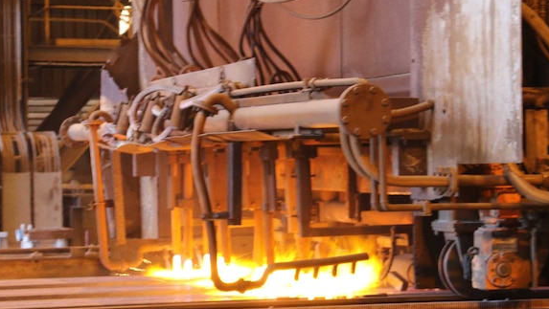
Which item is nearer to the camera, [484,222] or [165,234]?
[484,222]

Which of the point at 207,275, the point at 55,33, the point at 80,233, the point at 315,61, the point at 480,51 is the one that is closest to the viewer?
the point at 480,51

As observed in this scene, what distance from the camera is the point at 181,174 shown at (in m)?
8.00

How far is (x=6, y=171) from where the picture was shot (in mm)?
14835

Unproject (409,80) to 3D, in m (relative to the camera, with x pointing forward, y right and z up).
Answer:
(5.45, 0.73, 0.40)

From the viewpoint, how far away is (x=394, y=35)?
5648 millimetres

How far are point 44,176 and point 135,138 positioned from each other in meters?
8.26

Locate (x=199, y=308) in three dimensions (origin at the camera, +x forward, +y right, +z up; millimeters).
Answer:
(5017, -371, -766)

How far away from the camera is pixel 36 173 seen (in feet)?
49.2

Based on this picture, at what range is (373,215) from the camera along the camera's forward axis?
6.53 m

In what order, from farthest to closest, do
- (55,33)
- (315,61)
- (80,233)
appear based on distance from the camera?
(55,33)
(80,233)
(315,61)

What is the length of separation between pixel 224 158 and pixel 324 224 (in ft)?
2.82

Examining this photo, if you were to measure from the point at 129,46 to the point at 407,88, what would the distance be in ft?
11.8

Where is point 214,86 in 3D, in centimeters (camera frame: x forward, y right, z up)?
(628, -37, 42)

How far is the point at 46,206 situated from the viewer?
15.0m

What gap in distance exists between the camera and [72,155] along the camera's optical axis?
17255mm

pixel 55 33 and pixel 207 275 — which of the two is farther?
pixel 55 33

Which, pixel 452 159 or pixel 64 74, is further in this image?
pixel 64 74

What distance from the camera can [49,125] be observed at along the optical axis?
20.9m

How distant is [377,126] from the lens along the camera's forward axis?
15.1 feet

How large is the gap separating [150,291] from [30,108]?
17.1 m

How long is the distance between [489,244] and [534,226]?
251 mm

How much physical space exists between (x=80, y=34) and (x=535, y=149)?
19.4 m
